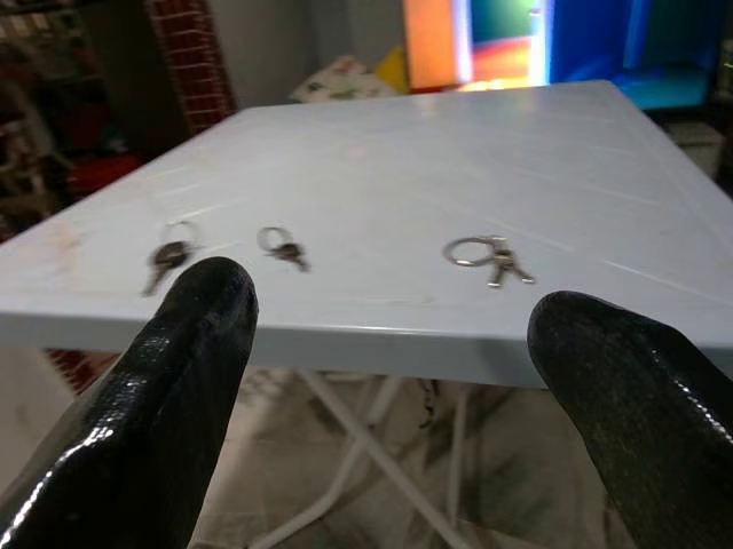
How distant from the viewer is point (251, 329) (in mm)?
103

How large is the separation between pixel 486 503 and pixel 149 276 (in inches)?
31.19

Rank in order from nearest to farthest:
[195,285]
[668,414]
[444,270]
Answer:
1. [668,414]
2. [195,285]
3. [444,270]

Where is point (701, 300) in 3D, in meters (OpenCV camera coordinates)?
(0.206, 0.016, 0.286)

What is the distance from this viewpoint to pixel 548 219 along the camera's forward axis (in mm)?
408

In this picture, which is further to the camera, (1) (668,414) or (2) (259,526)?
(2) (259,526)

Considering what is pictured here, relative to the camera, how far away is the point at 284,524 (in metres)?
0.922

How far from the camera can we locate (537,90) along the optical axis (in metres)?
0.881

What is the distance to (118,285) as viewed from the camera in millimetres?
430

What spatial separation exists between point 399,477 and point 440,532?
0.447 feet

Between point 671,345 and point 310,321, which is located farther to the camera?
point 310,321

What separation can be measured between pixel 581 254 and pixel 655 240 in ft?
0.190

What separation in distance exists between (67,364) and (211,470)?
1.142 m

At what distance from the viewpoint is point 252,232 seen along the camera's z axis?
0.478 m

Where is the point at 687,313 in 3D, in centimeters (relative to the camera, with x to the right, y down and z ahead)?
(19.2, 2.3, 27.8)

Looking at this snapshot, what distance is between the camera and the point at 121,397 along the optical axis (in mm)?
59

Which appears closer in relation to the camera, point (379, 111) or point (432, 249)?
point (432, 249)

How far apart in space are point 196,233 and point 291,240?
0.119m

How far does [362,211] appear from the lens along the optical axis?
1.589 ft

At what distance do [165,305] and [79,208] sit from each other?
27.38 inches

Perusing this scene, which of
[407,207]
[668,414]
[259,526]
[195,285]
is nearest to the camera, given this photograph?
[668,414]

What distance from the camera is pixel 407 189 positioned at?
520 mm

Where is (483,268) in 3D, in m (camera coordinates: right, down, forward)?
(0.088, -0.005, 0.355)
